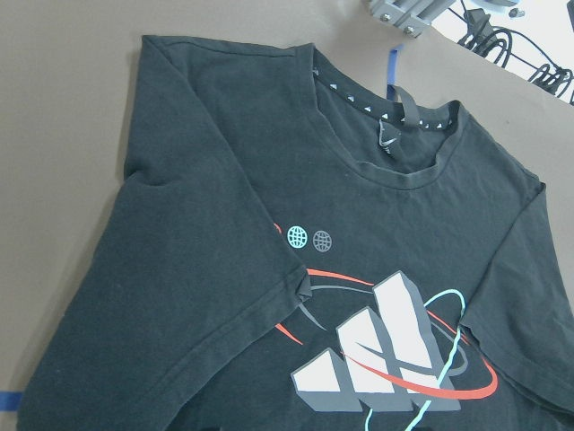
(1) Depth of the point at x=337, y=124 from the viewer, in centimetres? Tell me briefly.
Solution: The point at x=337, y=124 sits about 37.9 centimetres away.
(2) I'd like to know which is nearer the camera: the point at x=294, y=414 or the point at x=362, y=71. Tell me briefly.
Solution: The point at x=294, y=414 is closest.
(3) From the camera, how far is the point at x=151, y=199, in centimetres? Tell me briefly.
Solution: Estimated at 28.4 centimetres.
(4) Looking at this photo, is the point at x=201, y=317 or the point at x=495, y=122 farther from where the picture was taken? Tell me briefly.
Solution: The point at x=495, y=122 is the farther one.
